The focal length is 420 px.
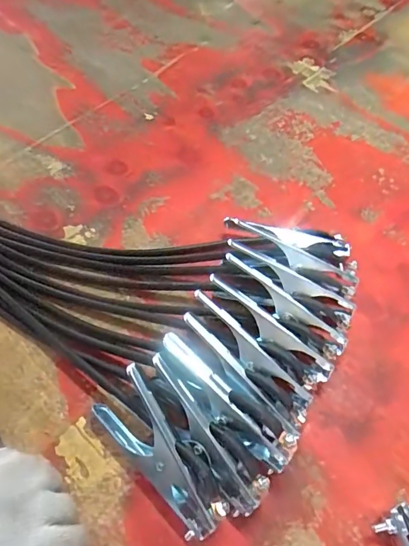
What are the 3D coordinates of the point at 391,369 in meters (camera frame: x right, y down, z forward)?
(0.178, 0.091, 0.405)

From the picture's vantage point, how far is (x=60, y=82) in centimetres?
67.4

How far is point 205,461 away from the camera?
1.074 feet

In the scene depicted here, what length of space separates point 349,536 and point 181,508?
131 millimetres

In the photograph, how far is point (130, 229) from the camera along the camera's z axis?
1.638 feet

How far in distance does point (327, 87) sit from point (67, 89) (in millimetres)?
405

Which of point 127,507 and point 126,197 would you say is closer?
point 127,507

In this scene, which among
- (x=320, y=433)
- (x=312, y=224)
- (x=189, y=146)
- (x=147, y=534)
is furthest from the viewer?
(x=189, y=146)

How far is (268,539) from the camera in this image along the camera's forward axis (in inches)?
12.81

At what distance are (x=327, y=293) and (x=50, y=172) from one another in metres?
0.39

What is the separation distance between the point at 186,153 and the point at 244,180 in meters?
0.09

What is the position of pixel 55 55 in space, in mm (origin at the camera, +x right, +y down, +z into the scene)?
(-251, -367, 716)

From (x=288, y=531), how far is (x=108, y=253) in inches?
12.48

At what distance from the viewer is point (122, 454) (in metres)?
0.36

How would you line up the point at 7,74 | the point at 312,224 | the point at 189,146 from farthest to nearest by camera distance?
the point at 7,74
the point at 189,146
the point at 312,224

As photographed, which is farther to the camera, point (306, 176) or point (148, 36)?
point (148, 36)

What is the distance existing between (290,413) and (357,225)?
0.26 m

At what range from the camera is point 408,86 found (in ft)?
2.17

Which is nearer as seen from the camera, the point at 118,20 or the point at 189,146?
the point at 189,146

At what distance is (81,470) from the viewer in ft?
1.16

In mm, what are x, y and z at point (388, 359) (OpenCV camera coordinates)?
(177, 83, 411)

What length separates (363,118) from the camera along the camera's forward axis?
618 mm

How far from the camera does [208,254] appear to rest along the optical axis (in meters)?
0.46
